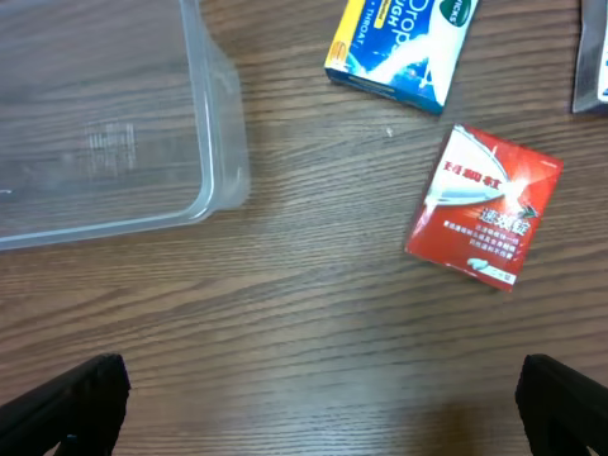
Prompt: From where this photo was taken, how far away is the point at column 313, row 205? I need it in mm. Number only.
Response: 303

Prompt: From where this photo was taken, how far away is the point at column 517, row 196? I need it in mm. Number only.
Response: 248

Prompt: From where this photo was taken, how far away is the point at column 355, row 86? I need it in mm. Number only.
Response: 283

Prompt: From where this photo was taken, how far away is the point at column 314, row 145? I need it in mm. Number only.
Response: 301

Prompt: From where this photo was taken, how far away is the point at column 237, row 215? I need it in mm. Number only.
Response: 314

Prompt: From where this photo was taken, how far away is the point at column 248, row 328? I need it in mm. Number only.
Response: 316

